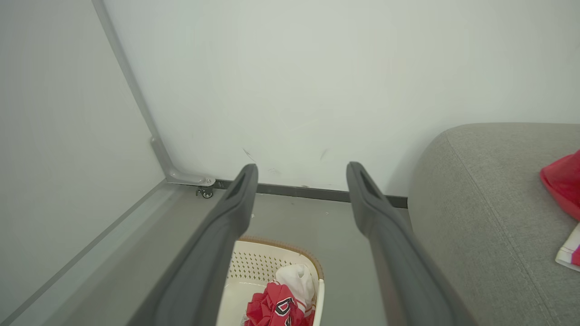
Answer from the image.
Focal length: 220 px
Operator: How far away from the viewer does point (226, 104) sit? Give it in cm. Digits only.
Robot: 65.7
Operator: Tell me the distance from the viewpoint to point (466, 74). Give it in cm. Digits only.
Robot: 45.0
Operator: camera to point (329, 112) distance pls
Give it in cm. Digits only.
Robot: 58.4
Operator: camera to point (461, 181) distance pls
Give it in cm. Digits only.
Robot: 34.0
Operator: Does point (524, 285) appear closer to the camera than point (164, 81) in this picture? (yes/no)
Robot: Yes
Operator: Calculate the distance from point (466, 74) to point (226, 104). Give it in cm. Digits only.
Robot: 59.0
